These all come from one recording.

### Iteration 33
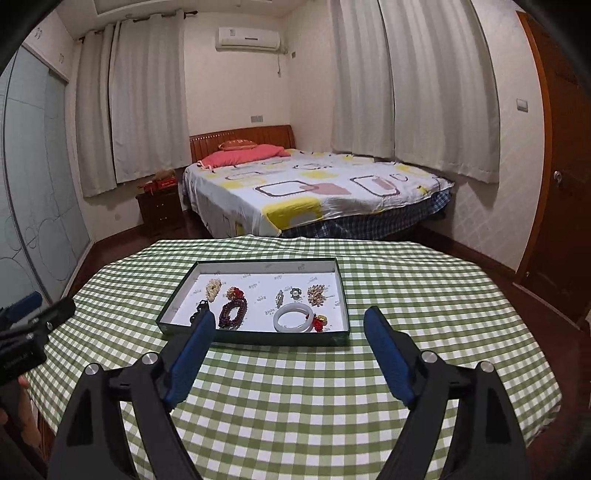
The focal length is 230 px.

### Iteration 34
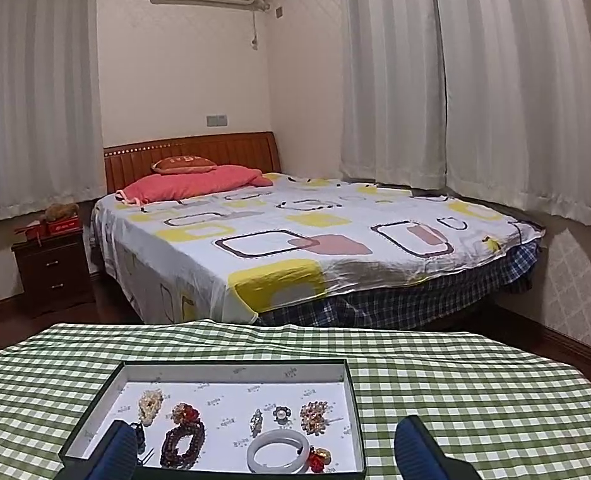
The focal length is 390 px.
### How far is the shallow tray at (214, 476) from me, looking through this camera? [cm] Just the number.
30.8

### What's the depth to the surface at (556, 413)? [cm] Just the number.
40.9

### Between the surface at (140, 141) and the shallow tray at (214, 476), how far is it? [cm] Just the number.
269.3

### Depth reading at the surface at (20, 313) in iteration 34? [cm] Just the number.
198.3

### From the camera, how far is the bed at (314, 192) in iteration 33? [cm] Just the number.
86.1

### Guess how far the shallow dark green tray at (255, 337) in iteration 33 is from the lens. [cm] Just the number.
32.5

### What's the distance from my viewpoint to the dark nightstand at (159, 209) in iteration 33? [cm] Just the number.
202.3

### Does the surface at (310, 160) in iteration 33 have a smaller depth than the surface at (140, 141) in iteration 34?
Yes

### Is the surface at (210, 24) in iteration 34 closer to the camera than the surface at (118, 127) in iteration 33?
No

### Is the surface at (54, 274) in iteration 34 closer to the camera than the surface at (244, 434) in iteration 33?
No

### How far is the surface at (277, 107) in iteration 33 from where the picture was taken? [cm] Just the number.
260.5

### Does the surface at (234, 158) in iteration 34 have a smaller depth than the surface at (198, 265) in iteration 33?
No

